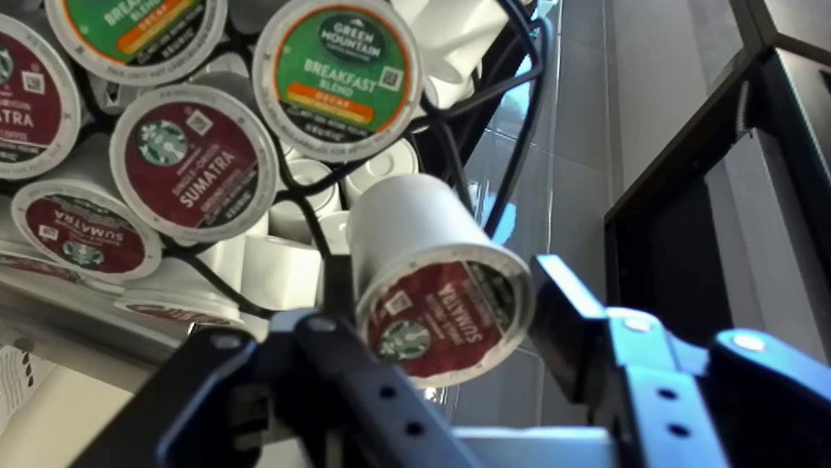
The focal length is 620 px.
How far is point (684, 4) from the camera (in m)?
0.890
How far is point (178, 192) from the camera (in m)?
0.186
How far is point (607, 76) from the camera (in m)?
1.092
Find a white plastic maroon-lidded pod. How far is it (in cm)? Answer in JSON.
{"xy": [442, 284], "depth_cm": 15.7}
